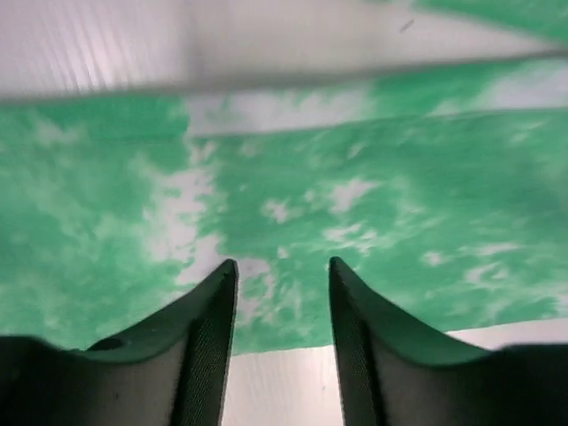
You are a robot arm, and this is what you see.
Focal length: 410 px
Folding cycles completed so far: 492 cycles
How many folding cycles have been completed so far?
492 cycles
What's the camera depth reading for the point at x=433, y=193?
~23.7 cm
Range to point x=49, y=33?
~16.8 cm
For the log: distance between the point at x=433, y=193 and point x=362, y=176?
~4.7 cm
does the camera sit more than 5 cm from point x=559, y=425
no
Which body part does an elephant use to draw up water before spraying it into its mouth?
An elephant uses its trunk to draw up water.
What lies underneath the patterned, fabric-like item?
A pale, plain surface
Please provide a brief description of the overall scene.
A green, fabric-like item with irregular white patches lies spread across a pale surface. Another green piece is partly visible at the upper right, and two dark gripper fingers extend into view from the bottom. The image is somewhat blurry.
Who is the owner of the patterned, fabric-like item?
The photo cannot show this.
